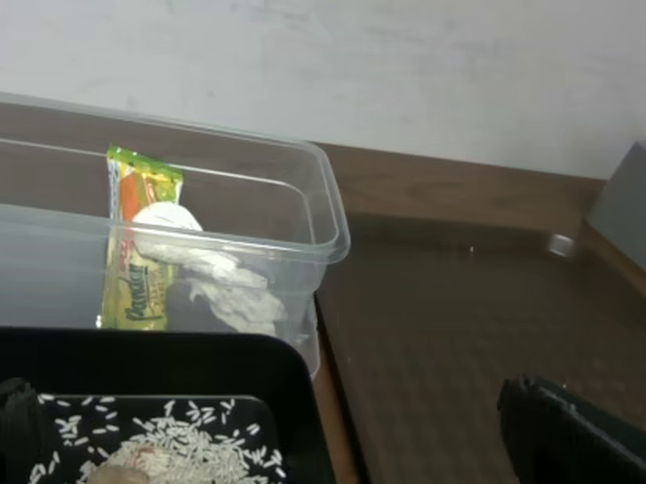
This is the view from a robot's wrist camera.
TCP lateral offset to the snack wrapper:
81 millimetres left
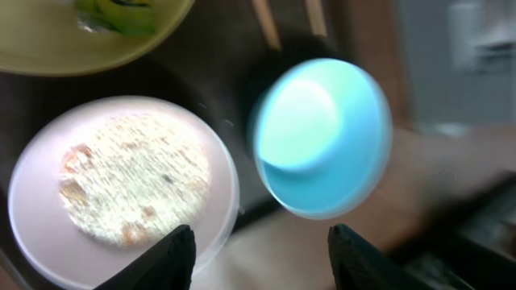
TCP lateral offset to the blue bowl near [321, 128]:
58 millimetres right
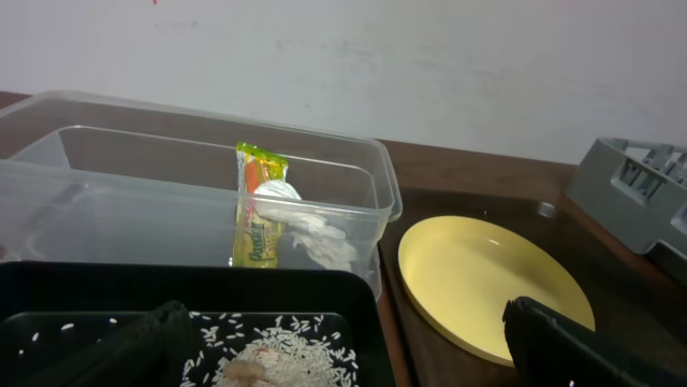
TCP lateral offset to the snack wrapper:
81 millimetres left
